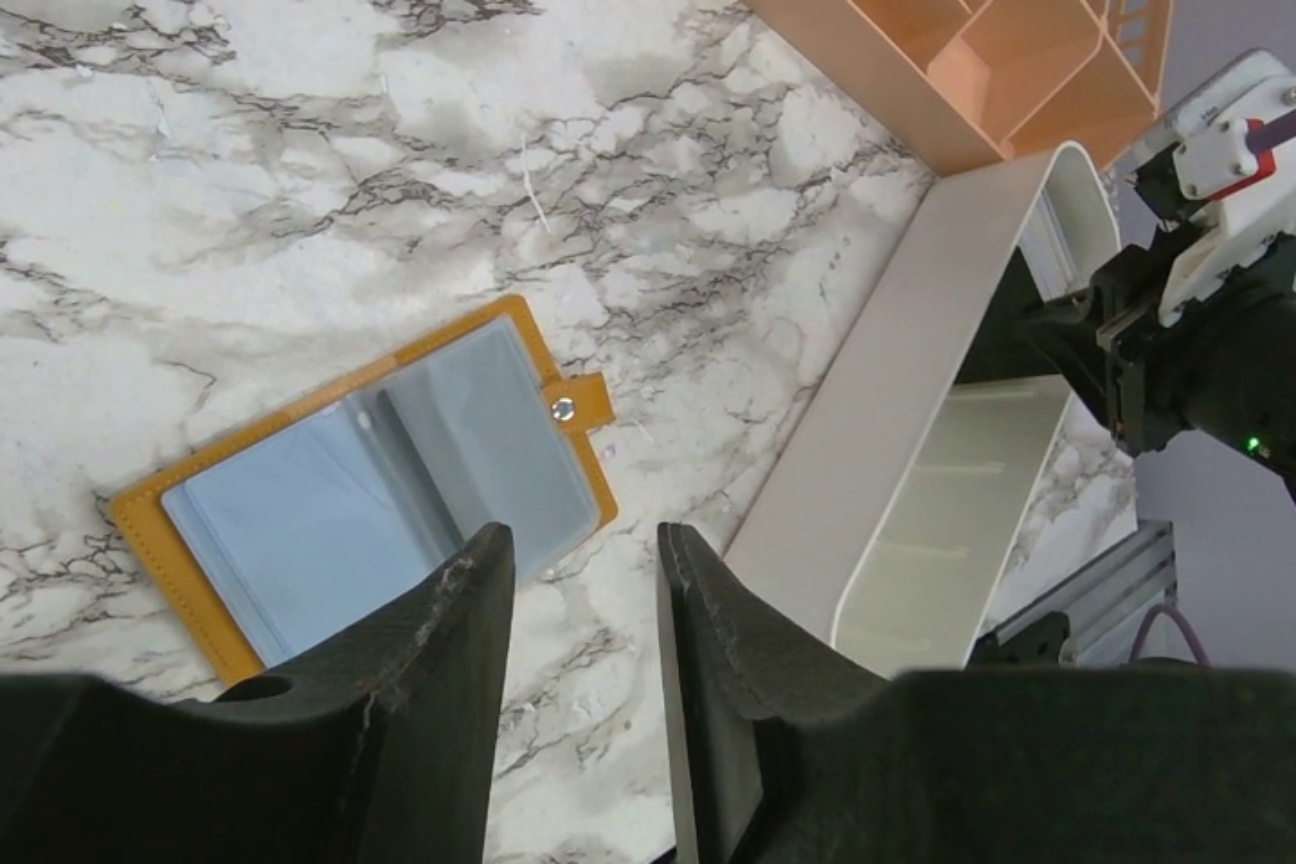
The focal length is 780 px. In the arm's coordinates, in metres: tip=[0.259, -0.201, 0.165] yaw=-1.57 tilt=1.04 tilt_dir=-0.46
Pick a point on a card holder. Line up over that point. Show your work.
Card holder: pixel (297, 522)
Spot straight below the gripper: (348, 501)
Error right in the picture ≈ -0.016 m
Error up in the picture ≈ -0.007 m
Picture right, in the arm's axes = (cos(yaw), sin(yaw)) = (cos(-1.57), sin(-1.57)) = (0.001, -1.000)
Picture up, in the arm's axes = (-sin(yaw), cos(yaw)) = (1.000, 0.001)
Move = error right · picture right + error up · picture up = -0.016 · (0.001, -1.000) + (-0.007) · (1.000, 0.001) = (-0.007, 0.016) m
Target = tip + move = (0.259, -0.201) + (-0.007, 0.016) = (0.252, -0.185) m
Length of the move = √((-0.007)² + 0.016²) = 0.017 m
Lined up already (within 0.02 m)? 0.017 < 0.02, so yes
